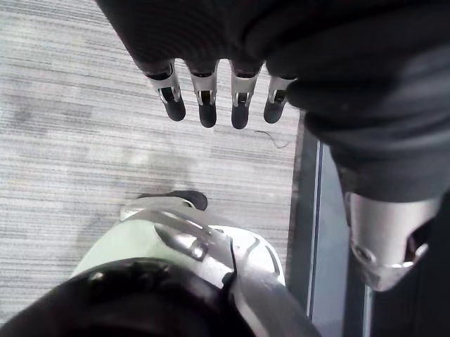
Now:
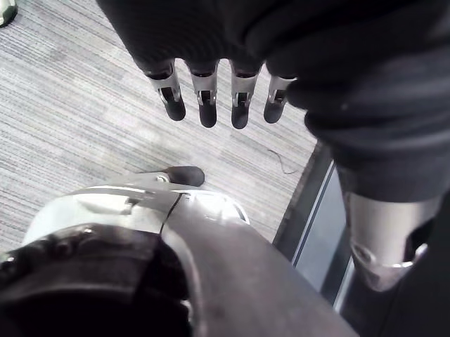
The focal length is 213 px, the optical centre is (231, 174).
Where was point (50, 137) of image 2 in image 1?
[46, 194]
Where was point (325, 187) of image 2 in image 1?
[321, 149]
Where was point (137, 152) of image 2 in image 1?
[132, 179]
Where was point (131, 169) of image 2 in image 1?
[132, 197]
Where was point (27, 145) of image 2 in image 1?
[29, 209]
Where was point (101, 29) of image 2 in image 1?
[54, 75]
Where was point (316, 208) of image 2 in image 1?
[318, 171]
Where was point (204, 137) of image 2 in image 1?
[189, 141]
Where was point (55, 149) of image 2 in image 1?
[55, 204]
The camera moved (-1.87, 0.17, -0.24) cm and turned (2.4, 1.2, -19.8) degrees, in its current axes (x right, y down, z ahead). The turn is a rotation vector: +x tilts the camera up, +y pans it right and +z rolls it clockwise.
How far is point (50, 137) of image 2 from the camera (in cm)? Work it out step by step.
Same point in image 1: (46, 194)
Lens distortion: small
Without the rotation = (46, 194) rotated by (-2.4, -1.2, 19.8) degrees = (41, 137)
Disparity in x = 41 - 50 = -9 px, too small to triangulate
Depth by eye ~ 50.6 cm
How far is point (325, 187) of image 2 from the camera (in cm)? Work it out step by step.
Same point in image 1: (321, 149)
Lens distortion: small
Without the rotation = (321, 149) rotated by (-2.4, -1.2, 19.8) degrees = (317, 189)
Disparity in x = 317 - 325 = -8 px, too small to triangulate
Depth by eye ~ 51.6 cm
